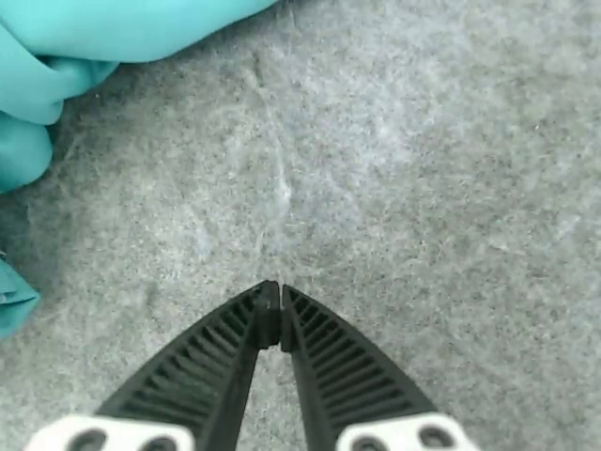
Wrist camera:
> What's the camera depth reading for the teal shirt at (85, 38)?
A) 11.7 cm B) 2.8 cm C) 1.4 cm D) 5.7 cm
A) 11.7 cm
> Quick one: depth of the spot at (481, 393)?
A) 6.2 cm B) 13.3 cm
B) 13.3 cm
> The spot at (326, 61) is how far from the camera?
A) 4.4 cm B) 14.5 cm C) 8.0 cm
B) 14.5 cm
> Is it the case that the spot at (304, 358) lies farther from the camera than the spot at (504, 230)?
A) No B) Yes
A) No
